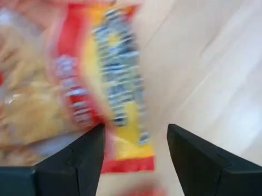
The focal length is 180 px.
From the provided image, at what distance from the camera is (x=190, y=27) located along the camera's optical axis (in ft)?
0.502

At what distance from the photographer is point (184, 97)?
0.536 ft

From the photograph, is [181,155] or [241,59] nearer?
[181,155]

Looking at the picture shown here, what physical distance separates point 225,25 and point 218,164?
0.451 feet

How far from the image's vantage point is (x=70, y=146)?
7.2 cm

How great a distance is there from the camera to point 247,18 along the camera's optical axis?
158 mm

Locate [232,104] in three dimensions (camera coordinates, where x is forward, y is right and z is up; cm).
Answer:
(17.5, 9.7, -0.6)

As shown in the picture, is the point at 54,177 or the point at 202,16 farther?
the point at 202,16

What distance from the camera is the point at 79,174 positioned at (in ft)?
0.193

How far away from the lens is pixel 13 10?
95 millimetres

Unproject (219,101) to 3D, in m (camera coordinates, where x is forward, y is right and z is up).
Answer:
(0.169, 0.082, -0.003)

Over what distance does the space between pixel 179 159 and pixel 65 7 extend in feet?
0.330

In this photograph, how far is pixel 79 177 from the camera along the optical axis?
5.9cm

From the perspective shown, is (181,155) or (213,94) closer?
(181,155)

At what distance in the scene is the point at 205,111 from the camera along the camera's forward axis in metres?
0.169

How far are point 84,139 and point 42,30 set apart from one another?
0.065 metres
